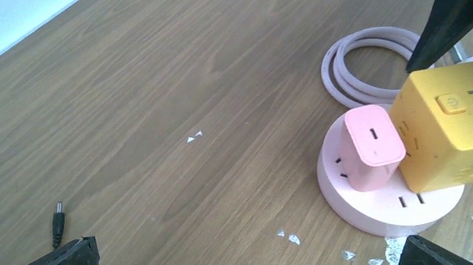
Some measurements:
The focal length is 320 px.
1. If I put my fingers on the right side of the pink charger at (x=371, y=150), from the camera's view, are they between the pink charger and the yellow adaptor?
Yes
2. Scrolling through this picture from its lower end, which of the pink charger or the white adapter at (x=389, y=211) do you come across first?
The white adapter
3. In pixel coordinates where y counts downward from the top row, which of the white adapter or the pink charger has the larger y value?
The white adapter
4. If this photo were rotated 90 degrees clockwise, would the yellow adaptor be above or below the pink charger?
Below
